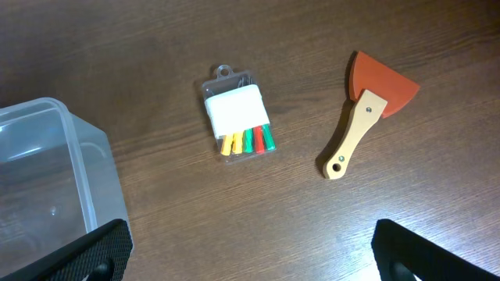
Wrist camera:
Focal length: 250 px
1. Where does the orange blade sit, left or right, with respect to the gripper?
right
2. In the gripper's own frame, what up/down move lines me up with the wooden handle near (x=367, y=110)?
3.2 cm down
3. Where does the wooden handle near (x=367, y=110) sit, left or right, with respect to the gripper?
right
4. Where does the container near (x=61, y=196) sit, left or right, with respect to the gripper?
left
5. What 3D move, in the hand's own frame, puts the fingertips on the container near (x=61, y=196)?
23.9 cm left; 12.8 cm down; 18.8 cm forward
